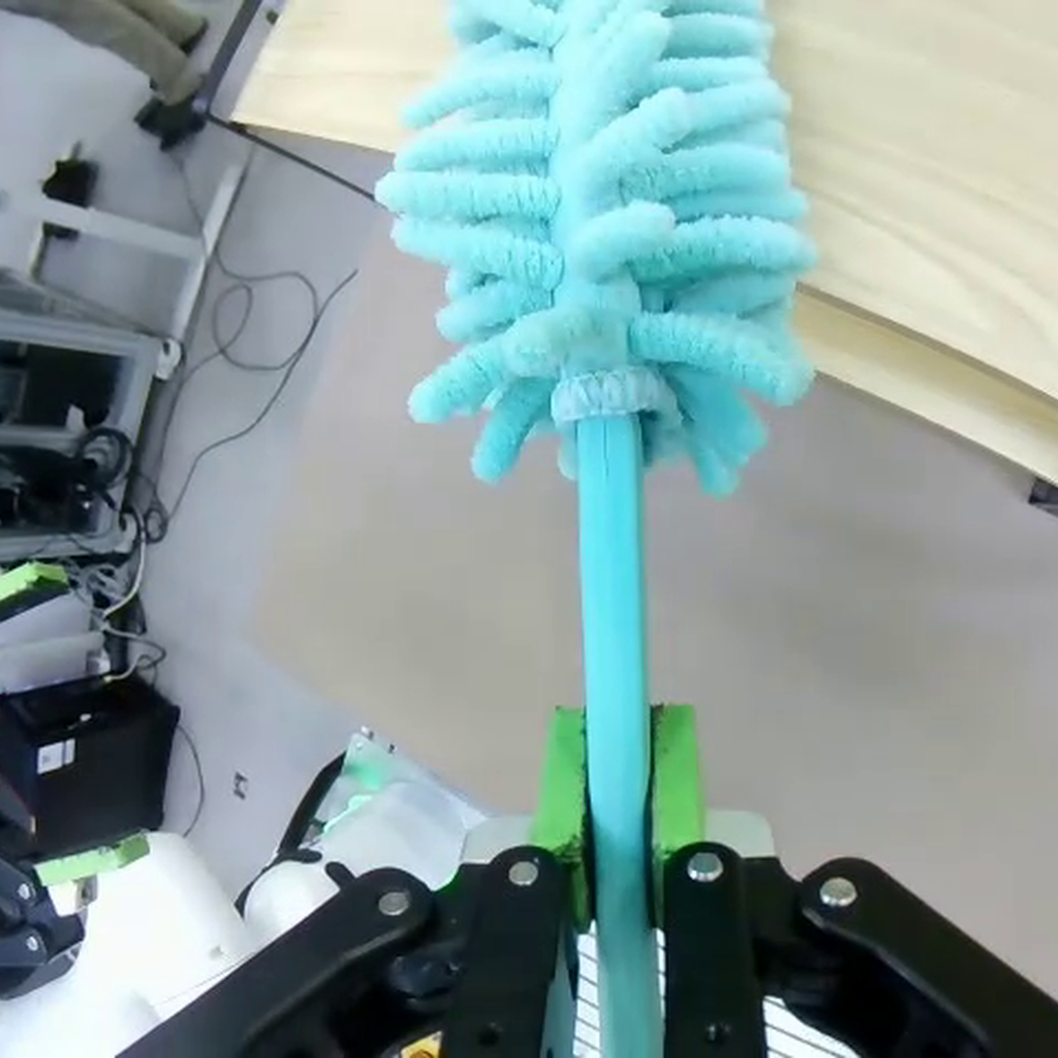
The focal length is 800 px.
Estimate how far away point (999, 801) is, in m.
0.520
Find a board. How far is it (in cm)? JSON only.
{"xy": [1050, 221], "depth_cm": 19.0}
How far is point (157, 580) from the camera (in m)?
1.978
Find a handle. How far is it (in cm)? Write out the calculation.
Pixel: (613, 598)
Endpoints: (584, 739), (648, 736)
Size in the image = √((648 − 584)² + (739 − 736)²) = 64 px
Real size ≈ 1.1 cm
Distance = focal length × real size / size in the image = 800 × 1.1 / 64 = 13.8 cm
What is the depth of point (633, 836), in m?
0.126
